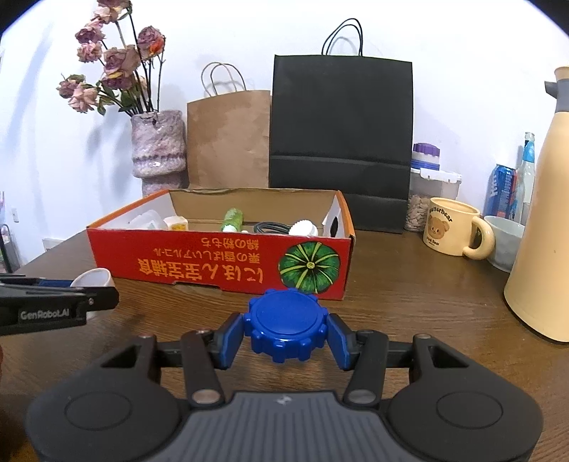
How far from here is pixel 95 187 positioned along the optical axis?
69.9 cm

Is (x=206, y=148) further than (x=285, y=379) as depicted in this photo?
Yes

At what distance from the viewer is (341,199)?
379mm

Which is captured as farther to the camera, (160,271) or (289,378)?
(160,271)

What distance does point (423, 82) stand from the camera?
16.70 inches

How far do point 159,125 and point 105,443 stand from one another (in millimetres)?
587

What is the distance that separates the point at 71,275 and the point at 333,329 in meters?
0.39

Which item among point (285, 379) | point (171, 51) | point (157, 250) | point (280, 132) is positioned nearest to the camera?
point (285, 379)

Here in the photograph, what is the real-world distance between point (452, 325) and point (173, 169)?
57.8 cm

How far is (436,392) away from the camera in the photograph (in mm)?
52

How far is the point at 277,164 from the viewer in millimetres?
460

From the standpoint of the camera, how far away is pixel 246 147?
49.8cm

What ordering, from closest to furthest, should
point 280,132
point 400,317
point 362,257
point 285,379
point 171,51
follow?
point 285,379 < point 400,317 < point 362,257 < point 280,132 < point 171,51

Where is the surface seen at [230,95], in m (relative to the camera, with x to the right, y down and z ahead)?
(-0.116, -0.338, 0.472)

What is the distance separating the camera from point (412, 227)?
1.532 feet

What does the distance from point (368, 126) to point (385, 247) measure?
210 millimetres

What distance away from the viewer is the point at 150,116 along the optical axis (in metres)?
0.44

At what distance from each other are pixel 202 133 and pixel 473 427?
615 millimetres

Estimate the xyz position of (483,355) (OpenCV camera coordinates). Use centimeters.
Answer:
(18.2, 9.1, 18.0)

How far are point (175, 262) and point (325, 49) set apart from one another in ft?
1.72

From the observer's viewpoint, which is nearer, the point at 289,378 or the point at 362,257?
the point at 289,378

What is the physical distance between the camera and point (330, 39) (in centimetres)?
42.2

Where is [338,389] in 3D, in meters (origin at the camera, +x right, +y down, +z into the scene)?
(0.038, 0.094, 0.169)
